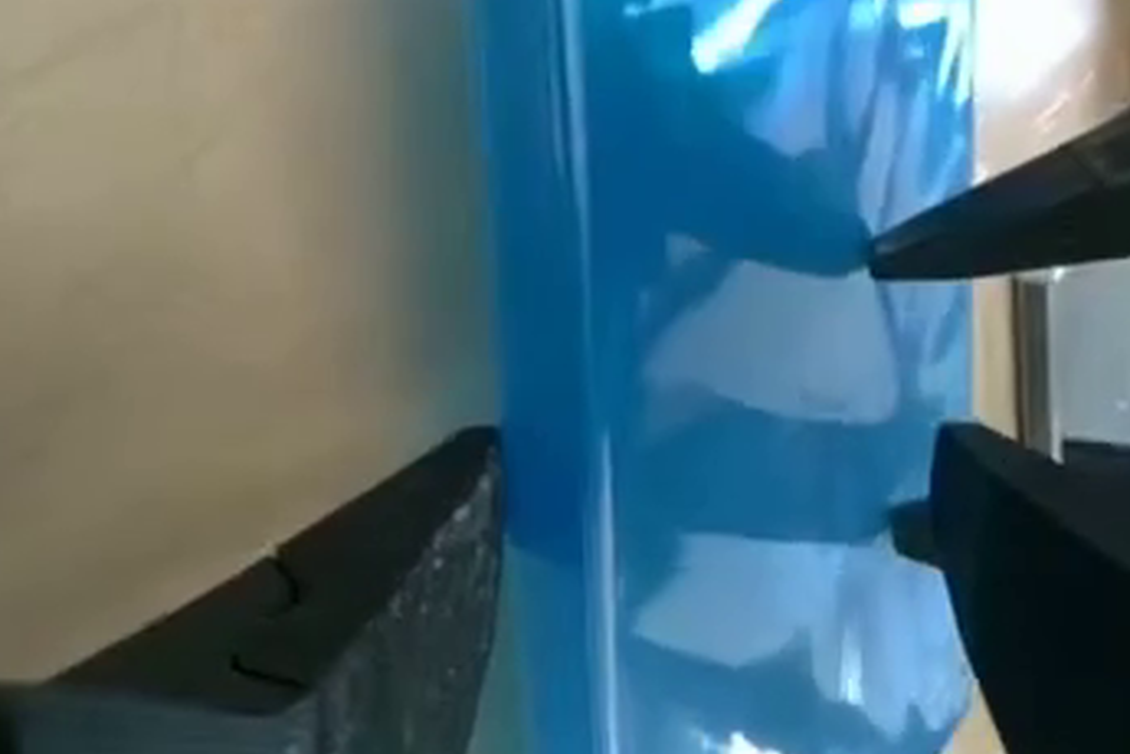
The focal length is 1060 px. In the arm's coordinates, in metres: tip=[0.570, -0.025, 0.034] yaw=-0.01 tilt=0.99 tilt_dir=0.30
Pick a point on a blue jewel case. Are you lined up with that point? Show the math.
Blue jewel case: at (702, 342)
Going straight down, the gripper lands at: (640, 459)
Gap right in the image ≈ 0.013 m
Gap up in the image ≈ 0.011 m
Image right, in the arm's axes = (cos(yaw), sin(yaw)) = (cos(-0.01), sin(-0.01)) = (1.000, -0.010)
Image up, in the arm's axes = (-sin(yaw), cos(yaw)) = (0.010, 1.000)
Move = gap right × image right + gap up × image up = 0.013 × (1.000, -0.010) + 0.011 × (0.010, 1.000) = (0.013, 0.011) m
Target = tip + move = (0.570, -0.025) + (0.013, 0.011) = (0.583, -0.014) m
Distance to move = √(0.013² + 0.011²) = 0.017 m
Lined up (within 0.02 m)? 0.017 < 0.02, so yes
